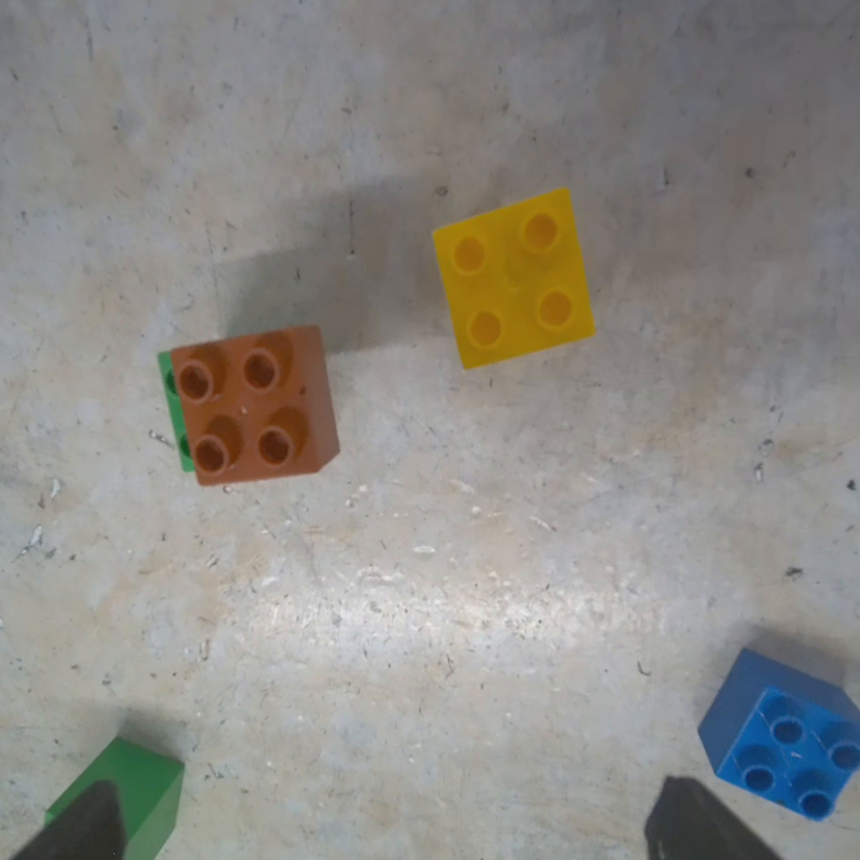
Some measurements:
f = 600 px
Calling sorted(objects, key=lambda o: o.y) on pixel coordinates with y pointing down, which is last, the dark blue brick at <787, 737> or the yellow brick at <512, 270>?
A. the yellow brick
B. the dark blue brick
B.
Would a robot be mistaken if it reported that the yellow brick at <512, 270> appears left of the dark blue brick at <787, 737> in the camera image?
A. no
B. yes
A.
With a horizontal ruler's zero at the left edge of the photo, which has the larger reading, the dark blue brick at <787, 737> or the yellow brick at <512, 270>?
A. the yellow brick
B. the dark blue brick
B.
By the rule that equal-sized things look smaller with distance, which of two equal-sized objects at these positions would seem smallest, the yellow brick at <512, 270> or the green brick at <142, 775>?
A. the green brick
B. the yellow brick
A.
